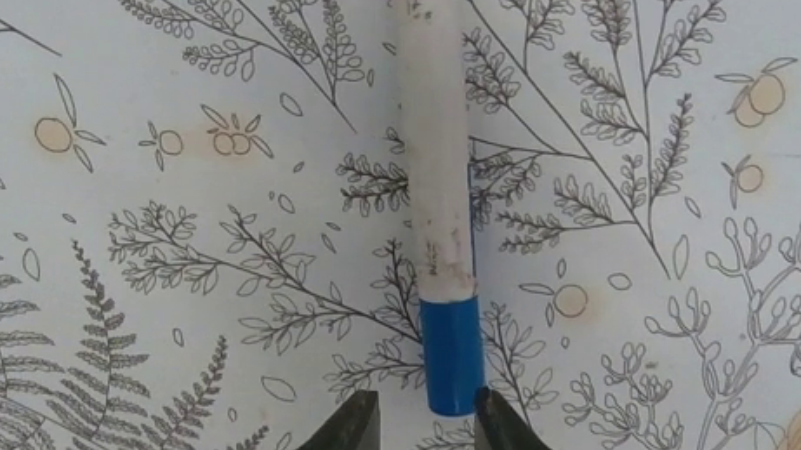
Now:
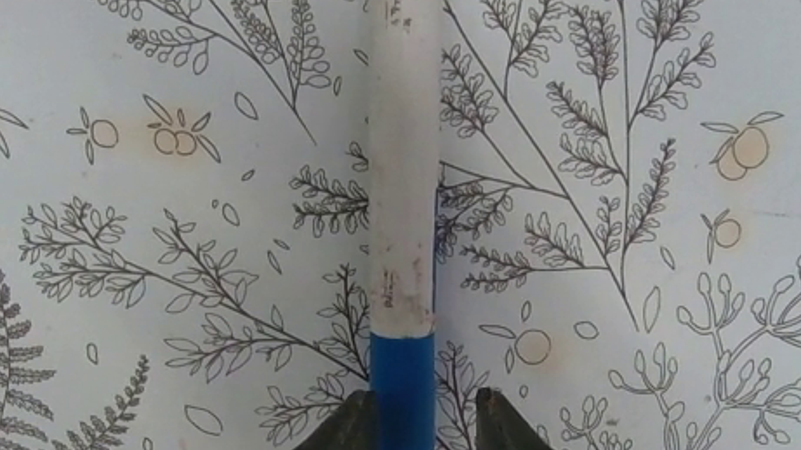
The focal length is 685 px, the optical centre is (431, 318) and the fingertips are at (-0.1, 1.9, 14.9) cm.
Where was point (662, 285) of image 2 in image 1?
[690, 233]
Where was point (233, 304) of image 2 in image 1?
[295, 284]
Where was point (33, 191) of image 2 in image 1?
[116, 199]
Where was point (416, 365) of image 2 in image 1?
[463, 326]
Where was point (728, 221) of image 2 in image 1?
[750, 167]
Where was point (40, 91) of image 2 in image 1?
[114, 111]
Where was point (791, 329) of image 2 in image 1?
out of view
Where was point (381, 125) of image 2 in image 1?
[413, 110]
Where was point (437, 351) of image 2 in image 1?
[482, 311]
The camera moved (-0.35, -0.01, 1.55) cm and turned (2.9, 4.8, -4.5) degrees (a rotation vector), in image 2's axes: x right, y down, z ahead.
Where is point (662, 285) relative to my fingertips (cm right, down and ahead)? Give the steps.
Same point in image 1: (690, 233)
Lens distortion: small
With the camera's turn undone = (690, 233) rotated by (-2.9, -4.8, 4.5) degrees = (630, 288)
Disparity in x = 630 - 662 = -32 px
Pixels from centre = 630 - 431 = 199 px
Depth = (focal length * move right - pixels from centre * move ahead) / disparity = (685 * (-0.35) - 199 * 1.55) / (-32) = (-239.75 - 308.45) / (-32) = -548.2 / (-32) = 17.1 cm
Right of the camera = (x - centre x) * depth / focal length = (662 - 431) * 17.1 / 685 = 5.8 cm
Down from the camera = (y - centre y) * depth / focal length = (285 - 318) * 17.1 / 685 = -0.8 cm
Offset = (right, down, depth) - fingertips = (5.8, -0.8, 17.1) - (-0.1, 1.9, 14.9) = (5.9, -2.7, 2.2) cm
Between the fingers? no
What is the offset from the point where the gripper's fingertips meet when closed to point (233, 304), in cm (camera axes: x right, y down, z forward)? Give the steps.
Same point in image 1: (295, 284)
Lens distortion: small
With the camera's turn undone = (295, 284) rotated by (-2.9, -4.8, 4.5) degrees = (236, 305)
Disparity in x = 236 - 233 = 3 px, too small to triangulate
Depth ≈ 15.7 cm
Right of the camera = (x - centre x) * depth / focal length = (233 - 431) * 15.7 / 685 = -4.5 cm
Down from the camera = (y - centre y) * depth / focal length = (304 - 318) * 15.7 / 685 = -0.3 cm
Offset = (right, down, depth) - fingertips = (-4.5, -0.3, 15.7) - (-0.1, 1.9, 14.9) = (-4.4, -2.2, 0.8) cm
Between the fingers? no
